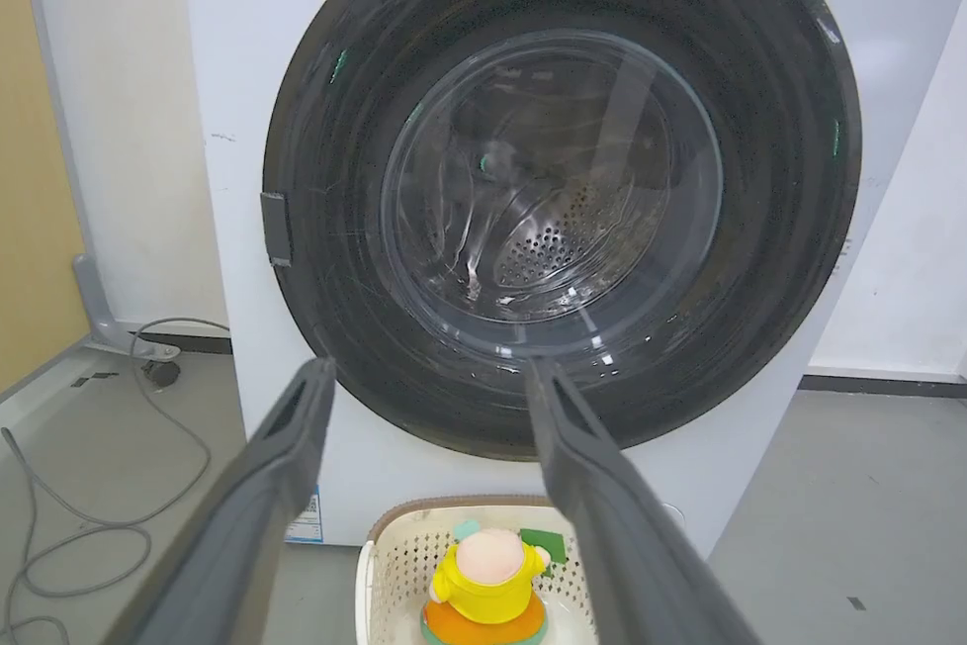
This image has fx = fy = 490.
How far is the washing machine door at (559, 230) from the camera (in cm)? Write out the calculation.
True size ≈ 48.0 cm
Opposite edges: (266, 230), (846, 230)
Size in pixels = 846 − 266 = 580 px
Distance from the camera = focal length × true size / size in pixels = 490 × 48.0 / 580 = 40.6 cm
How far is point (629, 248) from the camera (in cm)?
49.4
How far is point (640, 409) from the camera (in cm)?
49.5
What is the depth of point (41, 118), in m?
0.831
